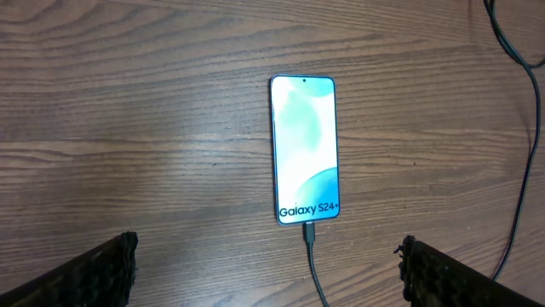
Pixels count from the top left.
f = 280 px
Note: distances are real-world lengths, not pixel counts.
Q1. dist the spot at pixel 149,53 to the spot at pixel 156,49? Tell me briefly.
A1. Roughly 0.3in.

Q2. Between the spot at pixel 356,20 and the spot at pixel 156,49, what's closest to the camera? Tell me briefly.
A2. It's the spot at pixel 156,49.

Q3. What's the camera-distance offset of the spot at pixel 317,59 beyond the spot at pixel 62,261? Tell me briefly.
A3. The gap is 3.1in.

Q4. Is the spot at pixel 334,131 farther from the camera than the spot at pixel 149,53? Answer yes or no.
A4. Yes

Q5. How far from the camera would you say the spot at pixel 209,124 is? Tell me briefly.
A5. I'd say 10.8in.

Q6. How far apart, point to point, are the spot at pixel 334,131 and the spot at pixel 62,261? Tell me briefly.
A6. Roughly 11.2in in a straight line.

